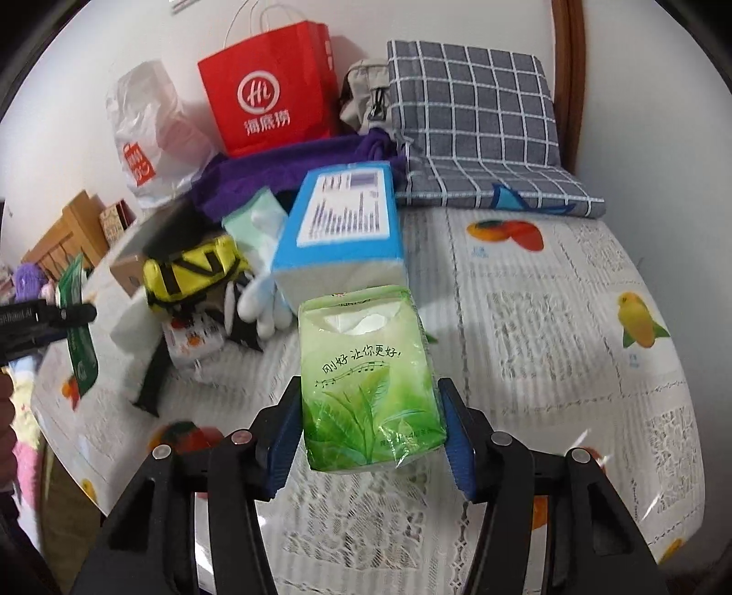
[request] Would the light green tissue pack near (x=372, y=408) take up less of the picture if it were relocated to the grey pouch's position?
[reply] Yes
[request] Towing the grey pouch and the light green tissue pack near (x=372, y=408) away from the lens together, is the light green tissue pack near (x=372, y=408) the trailing one?
[reply] Yes
